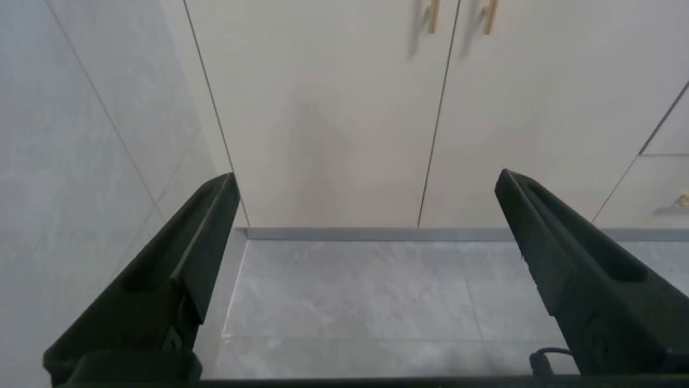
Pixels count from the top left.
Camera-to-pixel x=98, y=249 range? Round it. 0.42 m
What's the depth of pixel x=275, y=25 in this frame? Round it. 0.54 m
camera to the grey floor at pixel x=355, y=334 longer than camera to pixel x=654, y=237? no
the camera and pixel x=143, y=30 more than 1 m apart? no
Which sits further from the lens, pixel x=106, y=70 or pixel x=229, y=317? pixel x=229, y=317
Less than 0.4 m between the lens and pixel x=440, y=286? no
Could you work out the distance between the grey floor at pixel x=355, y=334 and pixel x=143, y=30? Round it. 0.71 m
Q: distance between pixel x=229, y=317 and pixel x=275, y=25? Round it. 0.65 m
